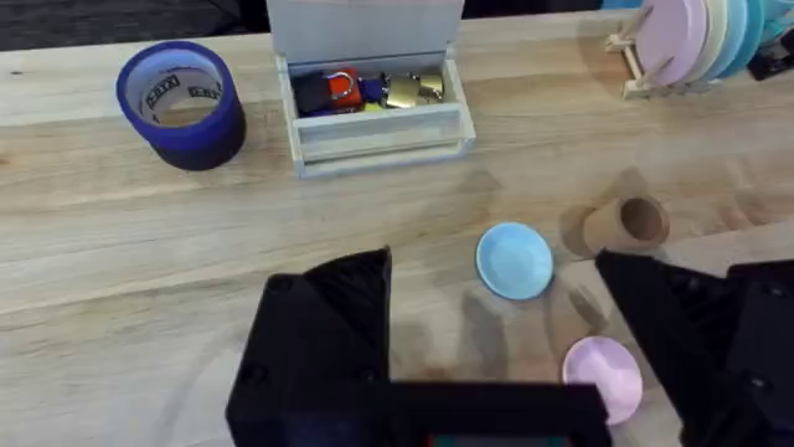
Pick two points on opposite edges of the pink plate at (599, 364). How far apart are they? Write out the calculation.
Actual size ≈ 8.0 cm
Opposite edges: (573, 345), (638, 406)
Size in pixels = √((638 − 573)² + (406 − 345)²) = 89 px
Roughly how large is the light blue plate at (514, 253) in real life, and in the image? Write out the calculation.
Actual size ≈ 8.0 cm
Opposite edges: (475, 261), (552, 261)
Size in pixels = 552 − 475 = 77 px
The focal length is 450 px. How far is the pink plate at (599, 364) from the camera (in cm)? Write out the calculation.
Distance from the camera = focal length × actual size ÷ size in pixels = 450 × 8.0 ÷ 89 = 40.4 cm
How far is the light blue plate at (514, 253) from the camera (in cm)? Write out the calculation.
Distance from the camera = focal length × actual size ÷ size in pixels = 450 × 8.0 ÷ 77 = 46.8 cm
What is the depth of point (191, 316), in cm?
40.7
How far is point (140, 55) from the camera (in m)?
0.398
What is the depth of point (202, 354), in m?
0.398
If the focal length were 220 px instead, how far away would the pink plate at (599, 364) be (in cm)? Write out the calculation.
Distance from the camera = focal length × actual size ÷ size in pixels = 220 × 8.0 ÷ 89 = 19.8 cm
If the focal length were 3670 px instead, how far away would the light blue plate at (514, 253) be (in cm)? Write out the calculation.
Distance from the camera = focal length × actual size ÷ size in pixels = 3670 × 8.0 ÷ 77 = 381.3 cm
